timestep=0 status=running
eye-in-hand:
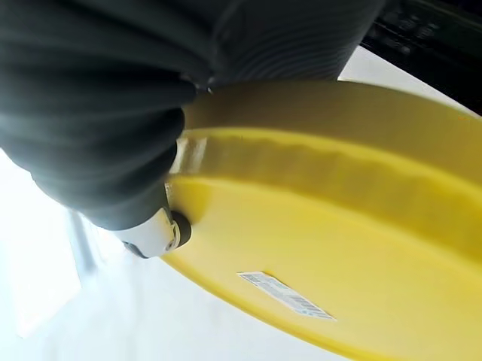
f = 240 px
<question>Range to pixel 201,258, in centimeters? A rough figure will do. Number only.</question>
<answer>19</answer>
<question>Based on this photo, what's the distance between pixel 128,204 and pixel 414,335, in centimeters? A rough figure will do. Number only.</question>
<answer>18</answer>
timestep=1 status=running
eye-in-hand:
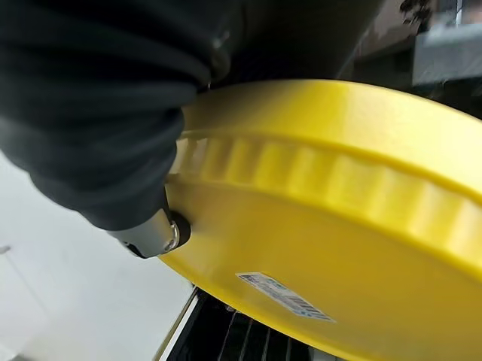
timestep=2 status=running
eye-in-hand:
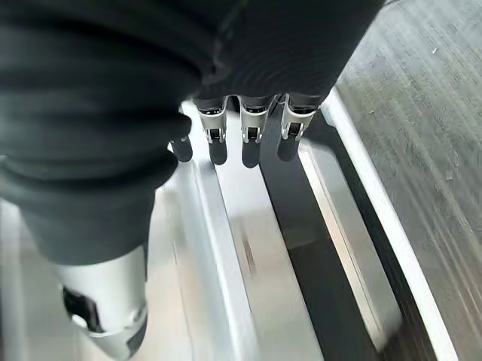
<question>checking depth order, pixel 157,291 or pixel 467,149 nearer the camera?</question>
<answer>pixel 157,291</answer>
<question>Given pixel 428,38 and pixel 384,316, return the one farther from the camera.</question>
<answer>pixel 428,38</answer>
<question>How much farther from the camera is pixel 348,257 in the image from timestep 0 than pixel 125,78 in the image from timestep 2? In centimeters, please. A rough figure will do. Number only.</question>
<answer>6</answer>
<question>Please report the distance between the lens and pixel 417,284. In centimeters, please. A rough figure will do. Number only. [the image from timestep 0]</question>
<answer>10</answer>
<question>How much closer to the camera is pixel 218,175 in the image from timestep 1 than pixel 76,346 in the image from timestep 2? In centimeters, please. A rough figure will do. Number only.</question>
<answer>5</answer>
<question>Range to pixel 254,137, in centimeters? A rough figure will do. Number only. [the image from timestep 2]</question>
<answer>14</answer>
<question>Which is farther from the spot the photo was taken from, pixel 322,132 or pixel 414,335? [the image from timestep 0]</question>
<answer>pixel 414,335</answer>
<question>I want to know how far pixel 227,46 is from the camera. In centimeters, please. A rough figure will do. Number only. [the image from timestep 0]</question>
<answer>7</answer>
